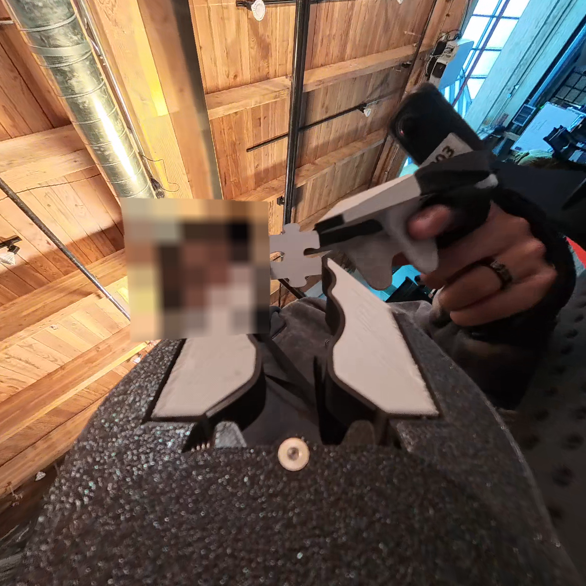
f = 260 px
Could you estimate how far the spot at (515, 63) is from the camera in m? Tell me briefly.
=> The range from the camera to the spot at (515, 63) is 4.68 metres.
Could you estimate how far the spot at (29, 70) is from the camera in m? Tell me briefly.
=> The range from the camera to the spot at (29, 70) is 1.66 metres.
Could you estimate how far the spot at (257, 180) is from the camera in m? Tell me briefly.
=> The range from the camera to the spot at (257, 180) is 3.63 metres.
